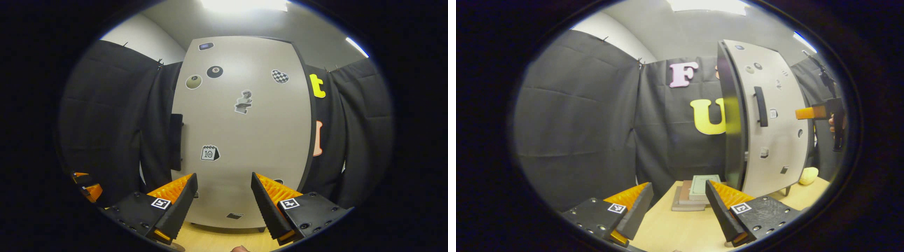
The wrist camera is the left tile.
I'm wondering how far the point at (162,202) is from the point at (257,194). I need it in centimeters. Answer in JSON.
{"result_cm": 9.9}
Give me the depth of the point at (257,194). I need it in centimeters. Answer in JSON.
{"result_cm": 10.3}
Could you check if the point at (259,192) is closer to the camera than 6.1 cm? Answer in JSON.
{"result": false}
